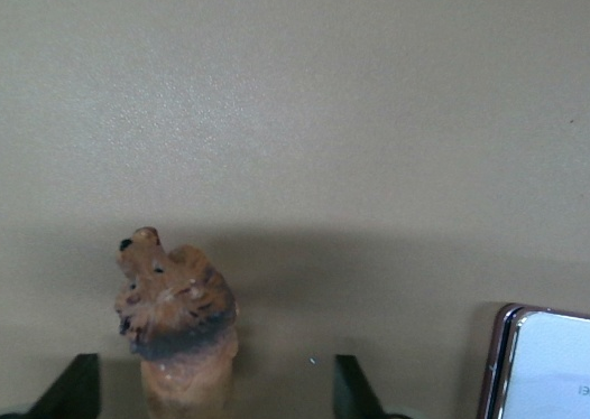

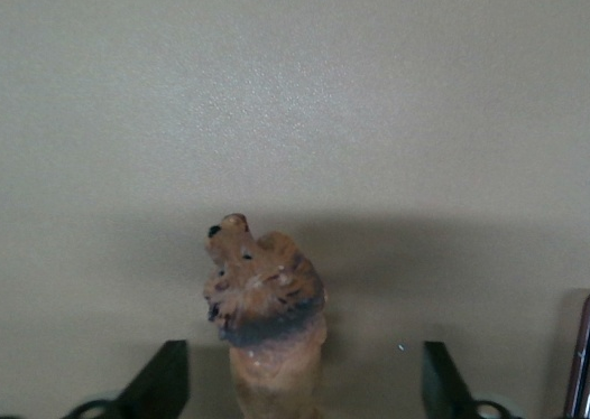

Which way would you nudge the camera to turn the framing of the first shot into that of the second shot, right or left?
Left.
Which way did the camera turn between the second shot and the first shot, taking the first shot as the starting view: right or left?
Left.
